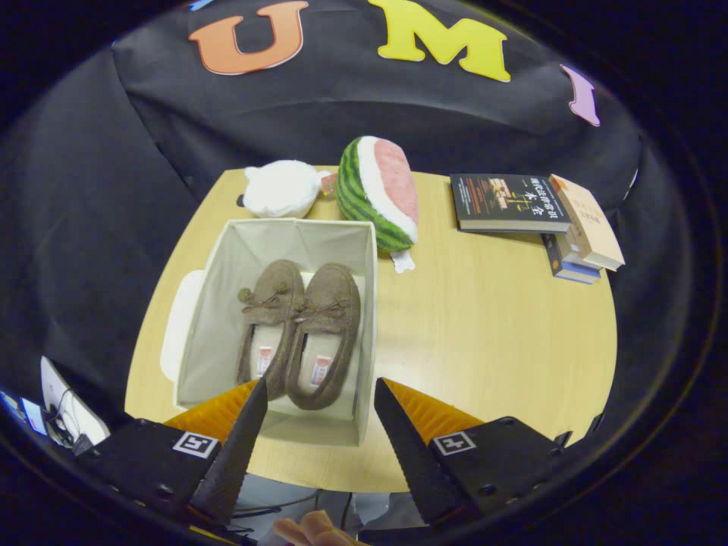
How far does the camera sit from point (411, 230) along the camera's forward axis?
1.246 feet

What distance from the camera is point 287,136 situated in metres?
0.58

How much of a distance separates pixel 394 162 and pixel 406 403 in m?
0.44

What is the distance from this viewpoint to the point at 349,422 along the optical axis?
271 millimetres

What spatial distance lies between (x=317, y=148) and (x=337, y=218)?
1.087 feet

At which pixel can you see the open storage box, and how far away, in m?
(200, 334), 0.217 m

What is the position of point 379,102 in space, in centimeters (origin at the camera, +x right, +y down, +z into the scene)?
(6.4, -51.1, 48.7)

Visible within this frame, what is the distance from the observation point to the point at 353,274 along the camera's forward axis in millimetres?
385

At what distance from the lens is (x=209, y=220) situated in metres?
0.49

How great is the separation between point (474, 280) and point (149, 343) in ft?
2.11

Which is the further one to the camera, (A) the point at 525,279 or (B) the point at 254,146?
(B) the point at 254,146

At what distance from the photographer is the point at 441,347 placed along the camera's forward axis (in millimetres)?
360

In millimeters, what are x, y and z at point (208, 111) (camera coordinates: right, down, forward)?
(-428, -559, 445)

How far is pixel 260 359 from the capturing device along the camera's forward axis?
305mm

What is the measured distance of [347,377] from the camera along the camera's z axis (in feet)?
1.03

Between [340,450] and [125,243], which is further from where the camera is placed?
[125,243]

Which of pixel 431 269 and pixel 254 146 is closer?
pixel 431 269

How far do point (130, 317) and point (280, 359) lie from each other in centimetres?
78.0
